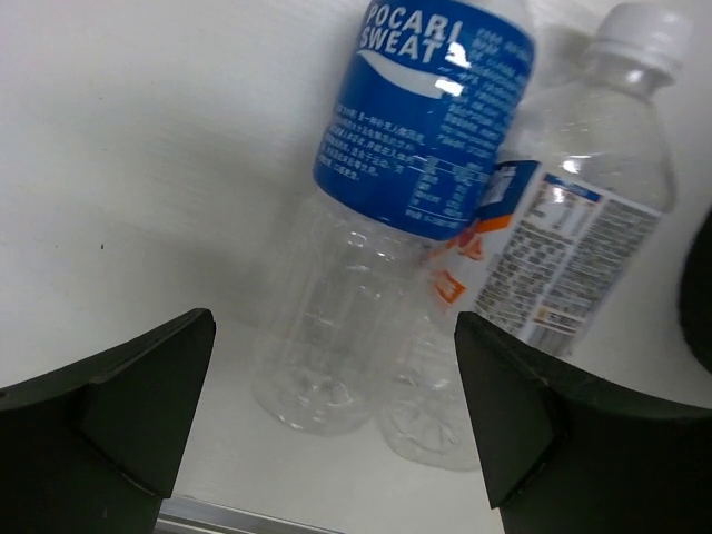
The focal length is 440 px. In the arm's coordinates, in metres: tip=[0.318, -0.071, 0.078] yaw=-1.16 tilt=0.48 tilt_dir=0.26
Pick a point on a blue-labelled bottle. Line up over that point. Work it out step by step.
Blue-labelled bottle: pixel (434, 88)
Where the gripper would land: (327, 247)
Error right in the picture: about 0.032 m
Error up in the picture: about 0.072 m
Picture right, in the arm's axes = (cos(yaw), sin(yaw)) = (cos(-1.16), sin(-1.16)) = (0.399, -0.917)
Picture up, in the arm's axes = (-sin(yaw), cos(yaw)) = (0.917, 0.399)
Move = error right * picture right + error up * picture up = 0.032 * (0.399, -0.917) + 0.072 * (0.917, 0.399) = (0.079, -0.001) m
Target = tip + move = (0.318, -0.071) + (0.079, -0.001) = (0.397, -0.072) m
Length of the move = sqrt(0.079^2 + (-0.001)^2) = 0.079 m
Lined up already (within 0.02 m)? 0.079 >= 0.02, so no
